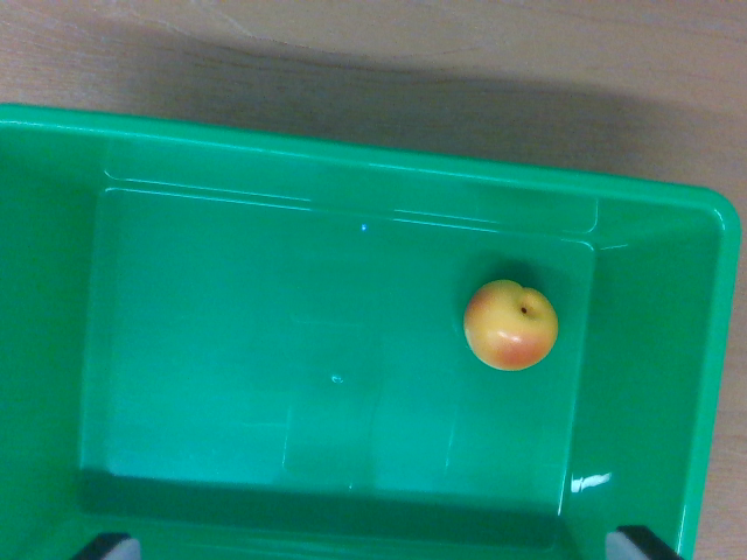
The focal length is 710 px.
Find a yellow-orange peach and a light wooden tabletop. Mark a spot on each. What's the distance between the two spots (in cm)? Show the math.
Yellow-orange peach: pixel (510, 324), depth ≈ 45.4 cm
Light wooden tabletop: pixel (385, 47), depth ≈ 48.9 cm
Offset in the image plane ≈ 20.4 cm
Depth offset = 48.9 - 45.4 = 3.5 cm
Total distance = √(offset in the image plane² + depth offset²) = √(20.4² + 3.5²) = 20.7 cm
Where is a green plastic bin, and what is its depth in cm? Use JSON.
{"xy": [350, 152], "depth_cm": 36.6}
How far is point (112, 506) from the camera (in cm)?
49.9
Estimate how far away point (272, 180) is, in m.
0.436
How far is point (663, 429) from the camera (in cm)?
42.1
